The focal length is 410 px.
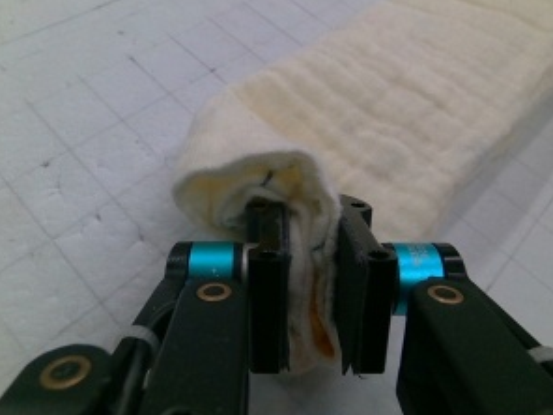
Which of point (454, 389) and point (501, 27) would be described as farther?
point (501, 27)

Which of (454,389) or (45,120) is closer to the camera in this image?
(454,389)

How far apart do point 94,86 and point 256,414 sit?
0.386 feet

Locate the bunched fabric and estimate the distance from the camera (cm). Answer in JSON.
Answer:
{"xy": [309, 266], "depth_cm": 8.8}

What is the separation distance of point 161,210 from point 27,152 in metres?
0.047

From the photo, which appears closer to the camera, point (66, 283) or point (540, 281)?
point (66, 283)

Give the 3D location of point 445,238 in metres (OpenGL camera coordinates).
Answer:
(0.053, -0.010, -0.129)

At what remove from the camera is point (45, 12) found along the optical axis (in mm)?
156

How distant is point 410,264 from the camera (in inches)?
3.07

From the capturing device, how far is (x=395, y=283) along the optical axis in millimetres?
75

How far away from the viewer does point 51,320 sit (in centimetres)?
9.9

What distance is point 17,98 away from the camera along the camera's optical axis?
0.133m

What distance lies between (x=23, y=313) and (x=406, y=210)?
0.320 feet

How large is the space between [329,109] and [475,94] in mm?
44

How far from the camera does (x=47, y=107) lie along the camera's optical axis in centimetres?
13.3

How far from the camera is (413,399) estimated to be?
0.072 m

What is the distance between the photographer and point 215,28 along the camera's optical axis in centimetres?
16.5

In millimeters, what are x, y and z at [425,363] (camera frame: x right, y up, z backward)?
(24, -25, -66)
